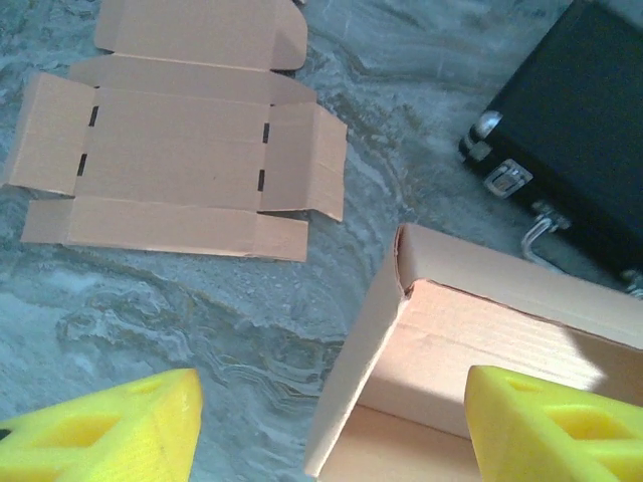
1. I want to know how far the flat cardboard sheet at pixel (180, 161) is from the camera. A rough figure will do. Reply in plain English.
Estimated at 13 inches.
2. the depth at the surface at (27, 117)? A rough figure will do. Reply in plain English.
About 12 inches from the camera.
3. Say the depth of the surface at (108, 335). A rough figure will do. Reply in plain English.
12 inches from the camera.
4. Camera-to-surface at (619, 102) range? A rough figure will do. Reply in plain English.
I'd say 13 inches.
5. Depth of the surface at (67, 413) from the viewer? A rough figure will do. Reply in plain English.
It's roughly 3 inches from the lens.
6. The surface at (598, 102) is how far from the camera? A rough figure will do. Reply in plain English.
It's about 13 inches away.
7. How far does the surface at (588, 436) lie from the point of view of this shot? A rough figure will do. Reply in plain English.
3 inches from the camera.
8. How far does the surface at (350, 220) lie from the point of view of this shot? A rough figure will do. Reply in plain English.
Depth: 14 inches.
